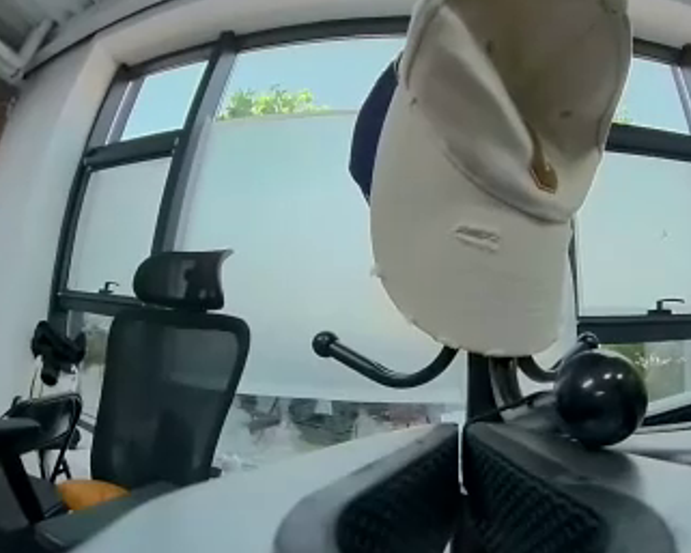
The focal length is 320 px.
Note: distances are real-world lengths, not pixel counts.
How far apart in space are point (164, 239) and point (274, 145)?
64.5 centimetres

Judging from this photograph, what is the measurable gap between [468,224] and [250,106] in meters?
1.79

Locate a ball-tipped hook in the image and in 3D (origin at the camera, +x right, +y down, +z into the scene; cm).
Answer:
[599,399], at (5.6, 3.0, 5.6)

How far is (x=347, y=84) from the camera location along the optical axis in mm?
1476

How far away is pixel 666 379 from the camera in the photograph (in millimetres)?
849

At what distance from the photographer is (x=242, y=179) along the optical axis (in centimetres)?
151.4

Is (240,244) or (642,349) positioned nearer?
(642,349)

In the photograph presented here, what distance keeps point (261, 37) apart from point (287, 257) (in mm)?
1303

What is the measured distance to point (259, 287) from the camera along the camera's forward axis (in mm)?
1393

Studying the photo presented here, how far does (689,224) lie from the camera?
83.4cm

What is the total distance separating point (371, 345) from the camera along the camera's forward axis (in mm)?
1214

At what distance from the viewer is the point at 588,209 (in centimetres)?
99.4

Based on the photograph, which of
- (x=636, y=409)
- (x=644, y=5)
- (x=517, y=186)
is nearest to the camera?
(x=636, y=409)

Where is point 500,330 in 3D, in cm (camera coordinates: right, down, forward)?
(7.3, 2.7, 14.2)

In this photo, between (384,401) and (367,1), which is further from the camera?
(367,1)

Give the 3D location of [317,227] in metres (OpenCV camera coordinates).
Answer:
(-0.116, -0.199, 1.355)

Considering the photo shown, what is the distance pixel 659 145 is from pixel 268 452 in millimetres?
2190

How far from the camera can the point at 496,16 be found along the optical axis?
0.11 metres
